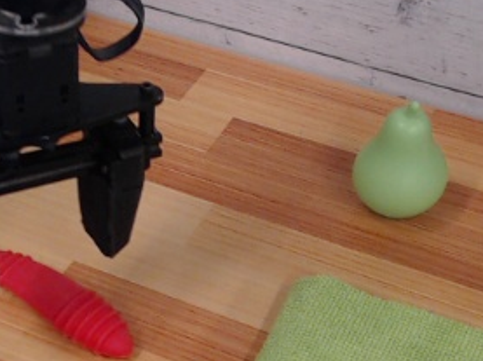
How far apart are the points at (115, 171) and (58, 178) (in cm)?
2.2
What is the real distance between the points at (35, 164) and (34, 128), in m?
0.021
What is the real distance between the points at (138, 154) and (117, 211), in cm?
2.7
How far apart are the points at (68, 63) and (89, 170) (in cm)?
5.3
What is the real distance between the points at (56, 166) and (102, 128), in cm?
2.5
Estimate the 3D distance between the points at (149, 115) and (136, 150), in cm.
1.6
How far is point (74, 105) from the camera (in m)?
0.375
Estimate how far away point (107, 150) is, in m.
0.401
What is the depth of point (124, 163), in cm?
39.8
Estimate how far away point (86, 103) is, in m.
0.392
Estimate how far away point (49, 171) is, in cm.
39.6
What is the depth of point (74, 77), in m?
0.368
